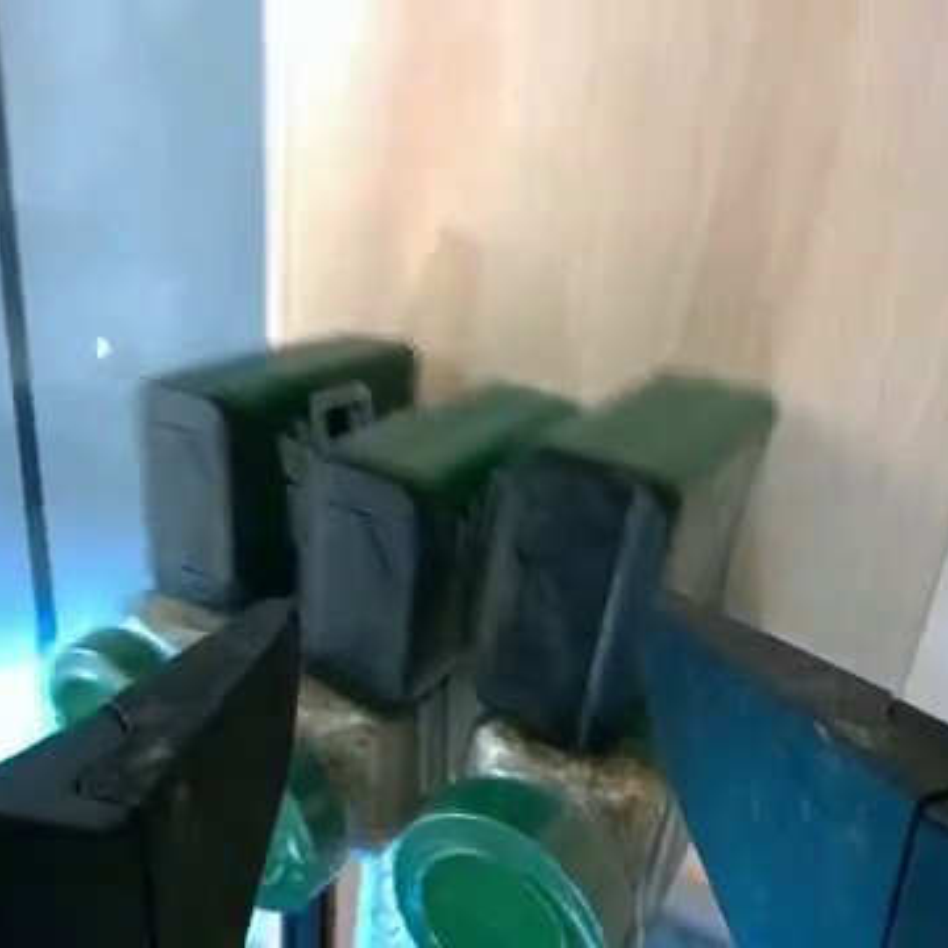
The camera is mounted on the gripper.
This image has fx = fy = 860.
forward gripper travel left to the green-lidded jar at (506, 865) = 2.2 centimetres.
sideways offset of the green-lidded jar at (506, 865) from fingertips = Right 0.9 centimetres.
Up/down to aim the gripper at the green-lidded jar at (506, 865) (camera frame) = Down.
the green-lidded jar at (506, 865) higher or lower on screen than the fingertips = Lower.
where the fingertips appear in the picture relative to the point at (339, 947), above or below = Above.
